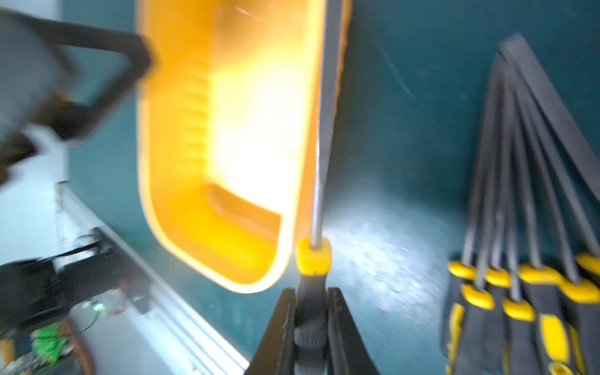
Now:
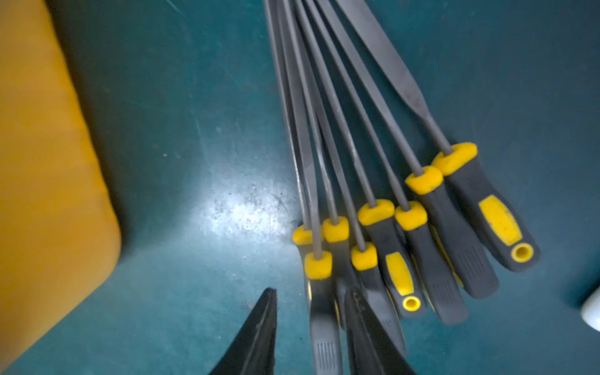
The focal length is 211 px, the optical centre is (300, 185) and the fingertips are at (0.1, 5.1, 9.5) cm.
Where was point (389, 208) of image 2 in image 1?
[554, 276]
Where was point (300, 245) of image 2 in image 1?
[455, 275]
